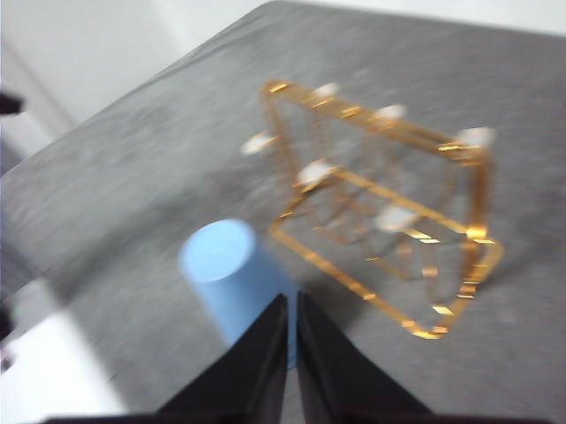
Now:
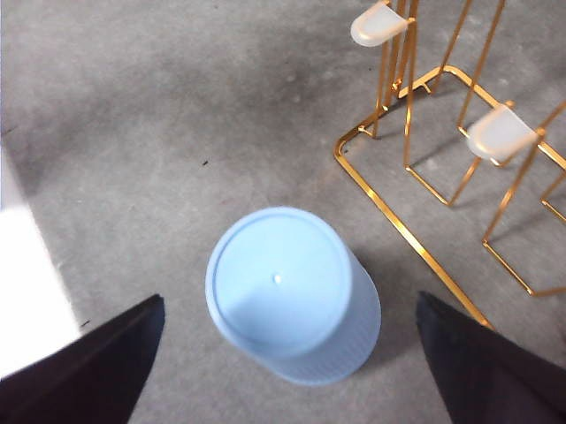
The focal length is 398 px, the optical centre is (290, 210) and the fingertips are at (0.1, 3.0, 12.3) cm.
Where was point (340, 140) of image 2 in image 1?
[272, 222]
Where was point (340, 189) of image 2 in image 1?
[276, 252]
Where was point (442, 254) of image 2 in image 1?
[350, 272]
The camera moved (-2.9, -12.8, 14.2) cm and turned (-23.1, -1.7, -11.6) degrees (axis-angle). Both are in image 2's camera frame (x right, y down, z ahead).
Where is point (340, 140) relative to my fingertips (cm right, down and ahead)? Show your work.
Same point in image 1: (272, 222)
Lens distortion: small
With the camera's turn undone = (272, 222) rotated by (23.1, 1.7, 11.6) degrees = (298, 52)
Disparity in y = 52 - 140 = -88 px
Pixels from centre = 52 - 210 = -158 px
Depth = (focal length * move down - pixels from centre * move ahead) / disparity = (398 * (-12.8) - (-158) * 14.2) / (-88) = (-5094.4 - (-2243.6)) / (-88) = -2850.8 / (-88) = 32.4 cm
Right of the camera = (x - centre x) * depth / focal length = (340 - 290) * 32.4 / 398 = 4.1 cm
Down from the camera = (y - centre y) * depth / focal length = (140 - 210) * 32.4 / 398 = -5.7 cm
From the fingertips = (right, down, depth) - fingertips = (4.1, -5.7, 32.4) - (0.1, 3.0, 12.3) = (4.0, -8.7, 20.1) cm
Between the fingers? no
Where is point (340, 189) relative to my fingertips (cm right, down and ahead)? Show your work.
Same point in image 1: (276, 252)
Lens distortion: small
With the camera's turn undone = (276, 252) rotated by (23.1, 1.7, 11.6) degrees = (296, 86)
Disparity in y = 86 - 189 = -103 px
Pixels from centre = 86 - 210 = -124 px
Depth = (focal length * move down - pixels from centre * move ahead) / disparity = (398 * (-12.8) - (-124) * 14.2) / (-103) = (-5094.4 - (-1760.8)) / (-103) = -3333.6 / (-103) = 32.4 cm
Right of the camera = (x - centre x) * depth / focal length = (340 - 290) * 32.4 / 398 = 4.1 cm
Down from the camera = (y - centre y) * depth / focal length = (189 - 210) * 32.4 / 398 = -1.7 cm
From the fingertips = (right, down, depth) - fingertips = (4.1, -1.7, 32.4) - (0.1, 3.0, 12.3) = (4.0, -4.7, 20.1) cm
Between the fingers? no
